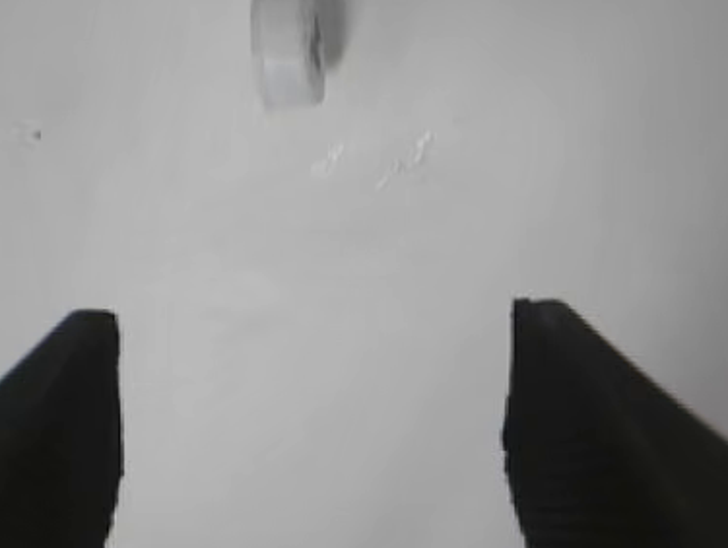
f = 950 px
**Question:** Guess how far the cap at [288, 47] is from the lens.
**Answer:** 20.2 cm.

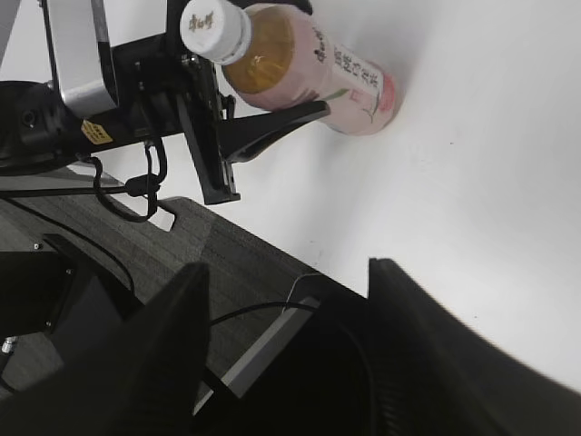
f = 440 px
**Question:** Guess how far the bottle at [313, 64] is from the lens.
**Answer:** 28.6 cm.

